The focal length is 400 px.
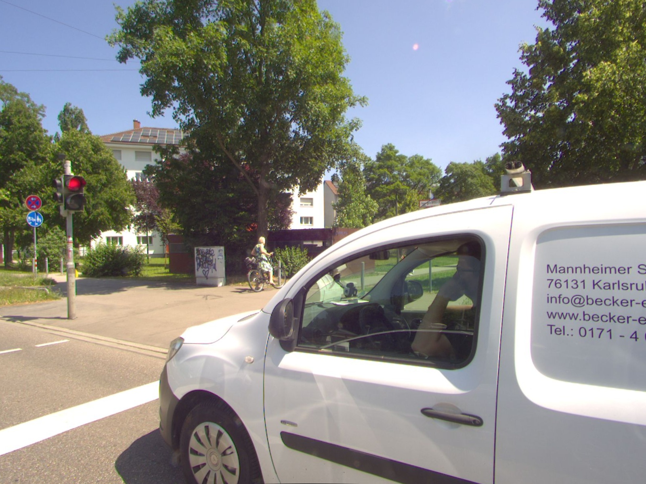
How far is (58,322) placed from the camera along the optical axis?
804cm

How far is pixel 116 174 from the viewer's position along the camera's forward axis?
29.8 m

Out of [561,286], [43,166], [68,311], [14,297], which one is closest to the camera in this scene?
[561,286]

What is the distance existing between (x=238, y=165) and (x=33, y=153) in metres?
28.7

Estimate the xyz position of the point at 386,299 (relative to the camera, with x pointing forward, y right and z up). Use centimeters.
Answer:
(335, 53, -47)

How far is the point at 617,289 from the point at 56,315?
33.9 ft

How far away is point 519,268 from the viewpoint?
1574 mm

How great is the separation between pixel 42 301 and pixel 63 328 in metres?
4.10

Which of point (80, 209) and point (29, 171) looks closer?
point (80, 209)

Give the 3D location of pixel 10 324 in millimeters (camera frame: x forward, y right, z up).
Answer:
(7980, -6527, -1660)

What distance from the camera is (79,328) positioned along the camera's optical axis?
24.6ft

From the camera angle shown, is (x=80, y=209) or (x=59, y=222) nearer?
(x=80, y=209)

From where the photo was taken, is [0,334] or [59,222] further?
[59,222]

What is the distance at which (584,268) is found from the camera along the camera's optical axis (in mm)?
1478

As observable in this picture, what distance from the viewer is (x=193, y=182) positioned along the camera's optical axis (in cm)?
1577

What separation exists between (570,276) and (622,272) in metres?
0.15

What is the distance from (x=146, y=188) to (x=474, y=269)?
3885cm

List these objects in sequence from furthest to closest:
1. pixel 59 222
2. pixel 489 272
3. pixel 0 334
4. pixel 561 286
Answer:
1. pixel 59 222
2. pixel 0 334
3. pixel 489 272
4. pixel 561 286

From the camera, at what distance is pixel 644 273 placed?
141 centimetres

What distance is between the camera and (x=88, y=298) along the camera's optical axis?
1114 cm

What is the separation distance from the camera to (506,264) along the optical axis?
5.08 feet

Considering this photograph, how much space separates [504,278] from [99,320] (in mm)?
8595

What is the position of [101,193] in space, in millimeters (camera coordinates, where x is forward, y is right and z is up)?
(28808, -16418, 3438)
